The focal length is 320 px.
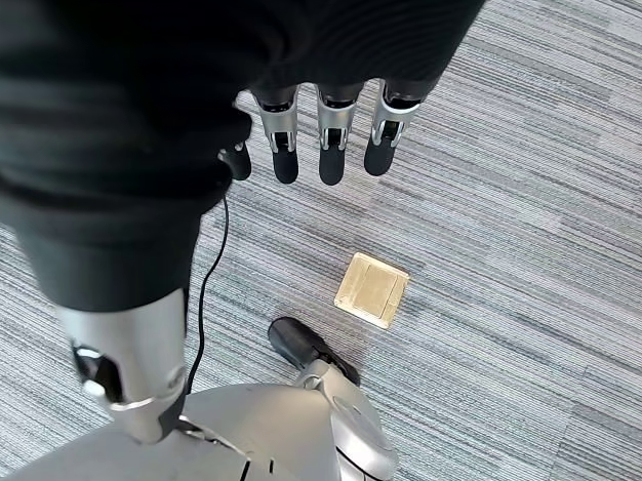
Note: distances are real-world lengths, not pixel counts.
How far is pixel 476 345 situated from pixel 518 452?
0.184 metres

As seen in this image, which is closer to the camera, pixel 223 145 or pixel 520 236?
pixel 223 145

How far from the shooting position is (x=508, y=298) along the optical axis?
1.871 ft

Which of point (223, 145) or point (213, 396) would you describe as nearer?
point (223, 145)

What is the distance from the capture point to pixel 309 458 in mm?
174

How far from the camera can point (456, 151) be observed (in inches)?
24.14

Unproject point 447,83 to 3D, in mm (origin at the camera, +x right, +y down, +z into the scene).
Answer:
(237, -294, 634)

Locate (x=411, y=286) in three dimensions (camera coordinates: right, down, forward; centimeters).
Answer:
(15.9, 8.2, 57.1)

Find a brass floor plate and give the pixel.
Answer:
[371,290]

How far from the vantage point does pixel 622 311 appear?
22.34 inches

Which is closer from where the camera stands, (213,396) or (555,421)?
(213,396)

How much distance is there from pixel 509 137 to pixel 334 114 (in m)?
0.577

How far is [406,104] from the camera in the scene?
13.5 cm

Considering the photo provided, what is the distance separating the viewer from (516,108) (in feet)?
2.048

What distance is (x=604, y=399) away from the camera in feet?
1.787

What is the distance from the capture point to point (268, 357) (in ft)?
1.789

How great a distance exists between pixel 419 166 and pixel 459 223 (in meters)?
0.125

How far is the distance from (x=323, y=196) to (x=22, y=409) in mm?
660
